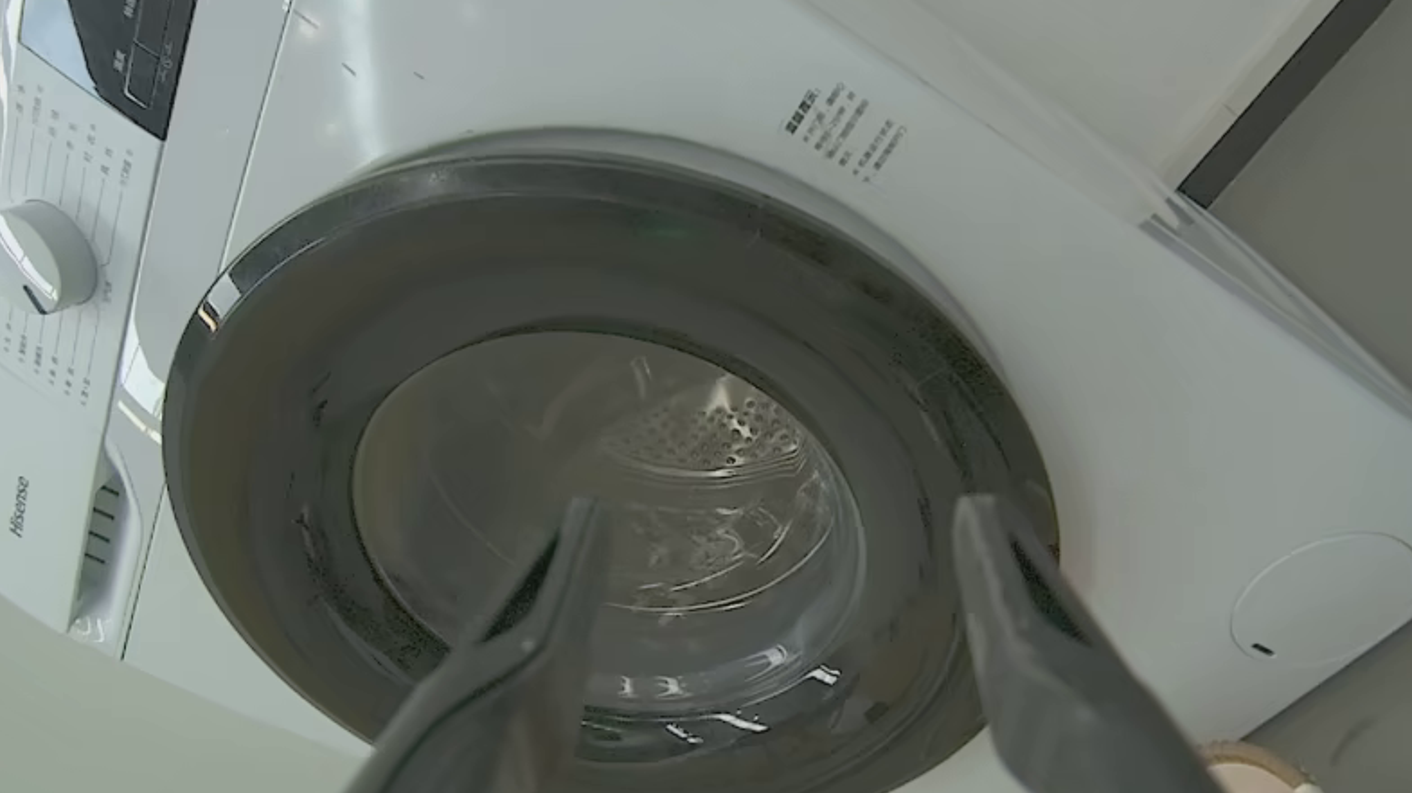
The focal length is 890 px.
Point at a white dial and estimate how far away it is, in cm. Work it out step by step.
Position in the image: (47, 256)
Edge pixels: (26, 203), (68, 308)
Size in pixels = √((68 − 26)² + (308 − 203)²) = 113 px
Physical size ≈ 5.5 cm
Distance from the camera = focal length × physical size ÷ size in pixels = 890 × 5.5 ÷ 113 = 43.3 cm
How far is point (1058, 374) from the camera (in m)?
0.45
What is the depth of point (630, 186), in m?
0.35
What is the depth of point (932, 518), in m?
0.46
